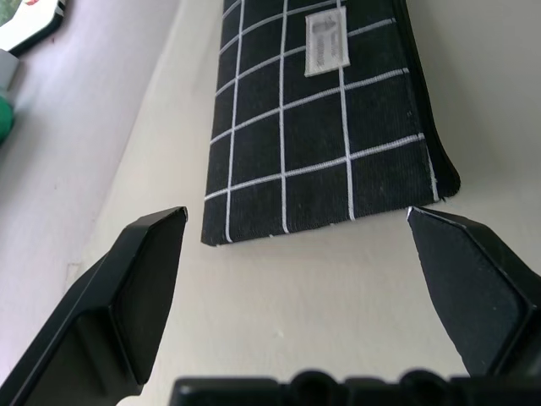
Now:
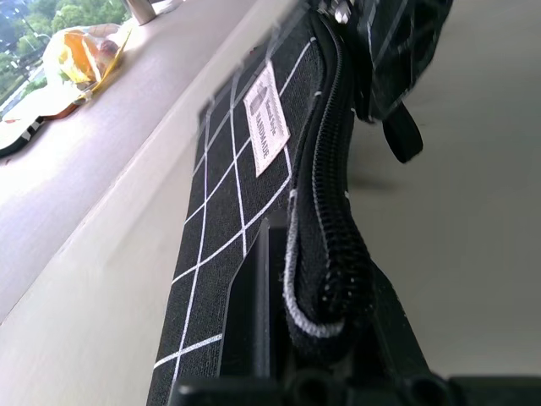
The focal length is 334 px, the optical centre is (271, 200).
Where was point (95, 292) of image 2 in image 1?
[189, 108]
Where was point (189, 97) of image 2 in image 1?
out of view
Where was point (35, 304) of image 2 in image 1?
[145, 128]
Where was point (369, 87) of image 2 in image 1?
out of view
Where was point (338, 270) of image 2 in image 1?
on the gripper
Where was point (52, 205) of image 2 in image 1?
[120, 63]
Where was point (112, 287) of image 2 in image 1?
[201, 101]
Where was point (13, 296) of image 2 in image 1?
[123, 128]
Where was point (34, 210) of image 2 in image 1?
[105, 70]
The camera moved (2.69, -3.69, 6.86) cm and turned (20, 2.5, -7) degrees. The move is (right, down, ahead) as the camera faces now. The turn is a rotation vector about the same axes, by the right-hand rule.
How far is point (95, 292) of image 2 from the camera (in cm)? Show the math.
Match in image 1: (189, 108)
Lens distortion: small
With the camera's turn undone = (189, 108) rotated by (-20, -2.5, 7) degrees = (181, 216)
Parallax in x = 181 - 95 = 86 px
Pixels from centre = 181 - 271 = -90 px
Depth = (focal length * move right - pixels from centre * move ahead) / parallax = (334 * 2.69 - (-90) * 6.86) / 86 = (898.46 - (-617.4)) / 86 = 1515.86 / 86 = 17.6 cm
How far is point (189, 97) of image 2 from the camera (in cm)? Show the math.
Match in image 1: out of view, so can't triangulate
Estimated depth: about 29.5 cm
